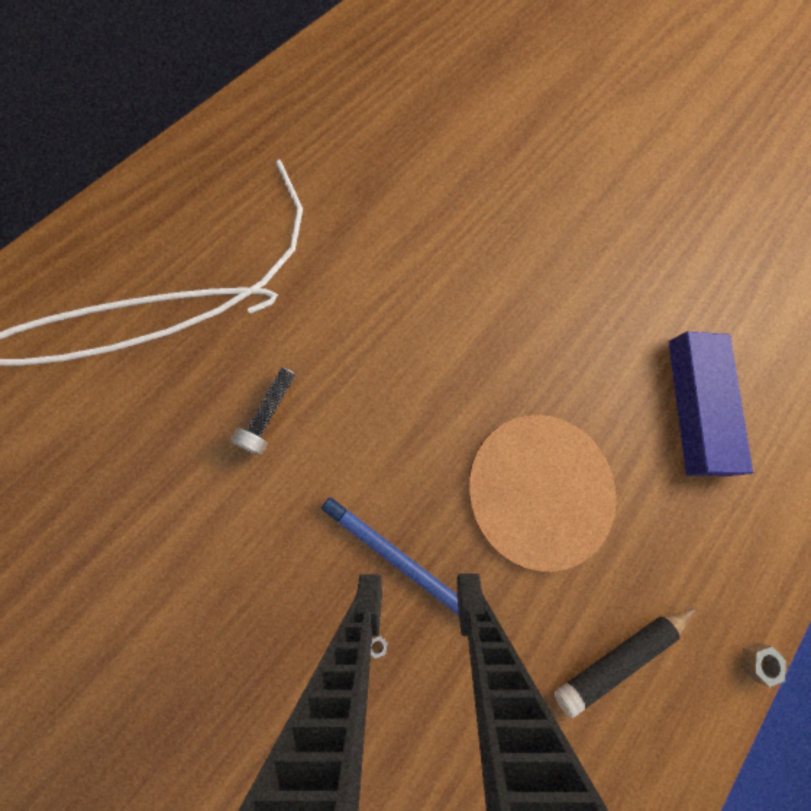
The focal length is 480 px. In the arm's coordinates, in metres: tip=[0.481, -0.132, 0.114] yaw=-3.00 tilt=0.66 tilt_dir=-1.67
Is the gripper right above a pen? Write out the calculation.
Pen: pixel (391, 553)
Going straight down, the gripper lands at: (378, 557)
Gap right in the picture: about 0.006 m
Gap up in the picture: about 0.002 m
Picture right, in the arm's axes = (cos(yaw), sin(yaw)) = (cos(-3.00), sin(-3.00)) = (-0.990, -0.141)
Picture up, in the arm's axes = (-sin(yaw), cos(yaw)) = (0.141, -0.990)
Move = gap right * picture right + gap up * picture up = 0.006 * (-0.990, -0.141) + 0.002 * (0.141, -0.990) = (-0.006, -0.003) m
Target = tip + move = (0.481, -0.132) + (-0.006, -0.003) = (0.475, -0.135) m
Length of the move = sqrt((-0.006)^2 + (-0.003)^2) = 0.007 m
Lined up (within 0.02 m)? 0.007 < 0.02, so yes
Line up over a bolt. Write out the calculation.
Bolt: pixel (264, 416)
Going straight down, the gripper lands at: (378, 557)
Gap right in the picture: about -0.066 m
Gap up in the picture: about 0.077 m
Picture right, in the arm's axes = (cos(yaw), sin(yaw)) = (cos(-3.00), sin(-3.00)) = (-0.990, -0.141)
Picture up, in the arm's axes = (-sin(yaw), cos(yaw)) = (0.141, -0.990)
Move = gap right * picture right + gap up * picture up = -0.066 * (-0.990, -0.141) + 0.077 * (0.141, -0.990) = (0.076, -0.067) m
Target = tip + move = (0.481, -0.132) + (0.076, -0.067) = (0.557, -0.199) m
Length of the move = sqrt(0.076^2 + (-0.067)^2) = 0.101 m
Lined up before moving (within 0.02 m)? 0.101 >= 0.02, so no
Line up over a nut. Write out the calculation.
Nut: pixel (384, 646)
Going straight down, the gripper lands at: (378, 557)
Gap right in the picture: about 0.003 m
Gap up in the picture: about -0.045 m
Picture right, in the arm's axes = (cos(yaw), sin(yaw)) = (cos(-3.00), sin(-3.00)) = (-0.990, -0.141)
Picture up, in the arm's axes = (-sin(yaw), cos(yaw)) = (0.141, -0.990)
Move = gap right * picture right + gap up * picture up = 0.003 * (-0.990, -0.141) + (-0.045) * (0.141, -0.990) = (-0.009, 0.044) m
Target = tip + move = (0.481, -0.132) + (-0.009, 0.044) = (0.472, -0.088) m
Length of the move = sqrt((-0.009)^2 + 0.044^2) = 0.045 m
Lined up before moving (within 0.02 m)? 0.045 >= 0.02, so no
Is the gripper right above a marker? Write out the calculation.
Marker: pixel (620, 662)
Going straight down, the gripper lands at: (378, 557)
Gap right in the picture: about 0.132 m
Gap up in the picture: about -0.057 m
Picture right, in the arm's axes = (cos(yaw), sin(yaw)) = (cos(-3.00), sin(-3.00)) = (-0.990, -0.141)
Picture up, in the arm's axes = (-sin(yaw), cos(yaw)) = (0.141, -0.990)
Move = gap right * picture right + gap up * picture up = 0.132 * (-0.990, -0.141) + (-0.057) * (0.141, -0.990) = (-0.139, 0.038) m
Target = tip + move = (0.481, -0.132) + (-0.139, 0.038) = (0.342, -0.094) m
Length of the move = sqrt((-0.139)^2 + 0.038^2) = 0.144 m
Lined up (within 0.02 m)? 0.144 >= 0.02, so no
